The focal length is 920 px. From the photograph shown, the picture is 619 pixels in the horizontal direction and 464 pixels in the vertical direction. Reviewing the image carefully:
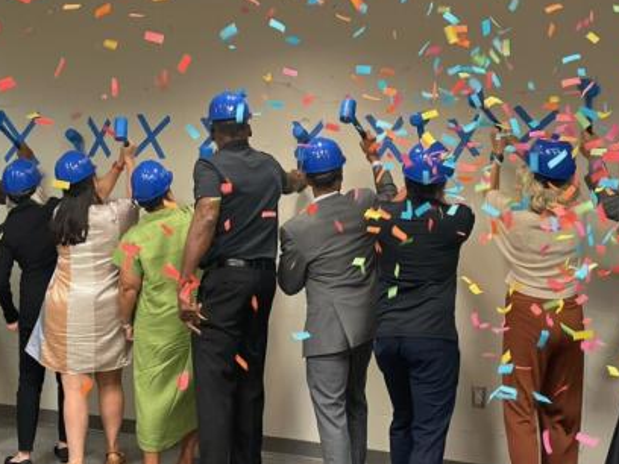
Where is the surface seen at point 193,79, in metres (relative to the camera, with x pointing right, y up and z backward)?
(-0.64, 0.85, -5.05)

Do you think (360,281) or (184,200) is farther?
(184,200)

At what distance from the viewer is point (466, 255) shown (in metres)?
4.64

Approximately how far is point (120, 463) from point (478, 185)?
227 cm

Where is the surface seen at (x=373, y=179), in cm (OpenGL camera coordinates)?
(33, 27, -474)

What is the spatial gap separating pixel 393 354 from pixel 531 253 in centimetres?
74

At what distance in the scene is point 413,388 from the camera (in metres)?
3.81

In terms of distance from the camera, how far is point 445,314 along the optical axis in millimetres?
3773

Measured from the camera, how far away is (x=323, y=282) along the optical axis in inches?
157

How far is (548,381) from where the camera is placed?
4062 millimetres

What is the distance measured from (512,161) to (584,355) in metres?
0.98

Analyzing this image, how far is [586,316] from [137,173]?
7.31 feet

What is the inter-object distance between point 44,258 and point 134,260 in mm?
641

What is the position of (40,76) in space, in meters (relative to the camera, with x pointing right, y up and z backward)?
(-1.59, 0.92, -5.34)

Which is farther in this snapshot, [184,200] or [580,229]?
[184,200]

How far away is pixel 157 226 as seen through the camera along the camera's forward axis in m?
4.22

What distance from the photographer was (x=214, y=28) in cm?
499

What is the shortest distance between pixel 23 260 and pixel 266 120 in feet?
4.80

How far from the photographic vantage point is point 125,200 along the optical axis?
4495mm

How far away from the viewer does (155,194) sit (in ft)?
13.9
